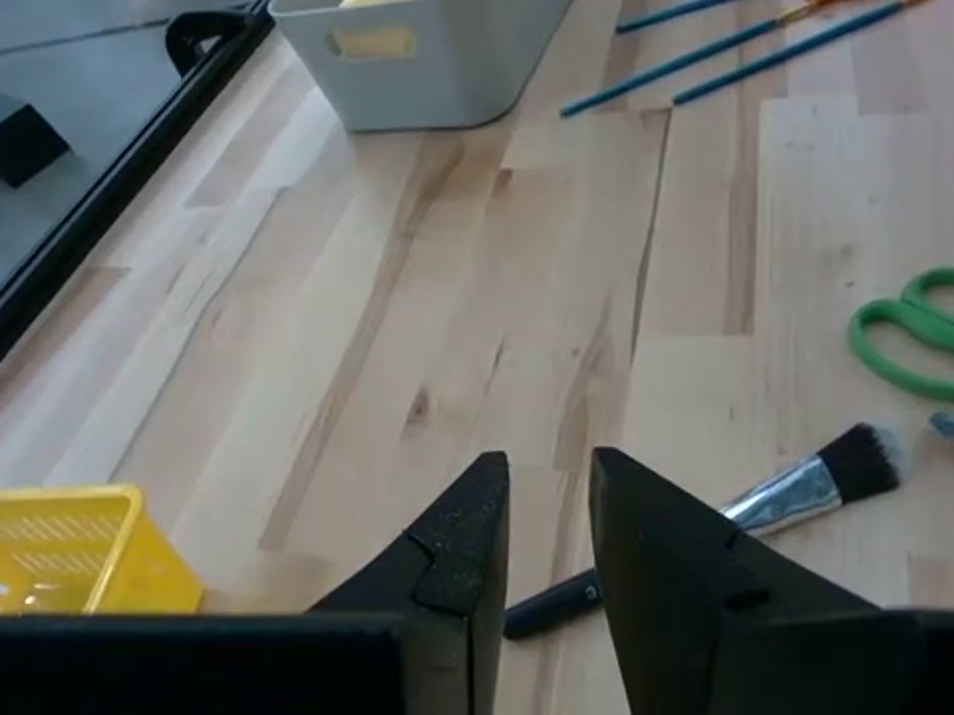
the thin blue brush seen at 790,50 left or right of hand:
Right.
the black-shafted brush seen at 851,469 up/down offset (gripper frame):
Down: 44 mm.
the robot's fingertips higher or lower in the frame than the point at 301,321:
Lower.
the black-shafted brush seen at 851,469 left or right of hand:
Right.
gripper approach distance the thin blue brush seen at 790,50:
286 mm.
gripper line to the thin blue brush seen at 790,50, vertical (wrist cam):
Up: 97 mm.
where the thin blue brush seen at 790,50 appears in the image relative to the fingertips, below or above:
Above.
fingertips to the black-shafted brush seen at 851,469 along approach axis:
81 mm.
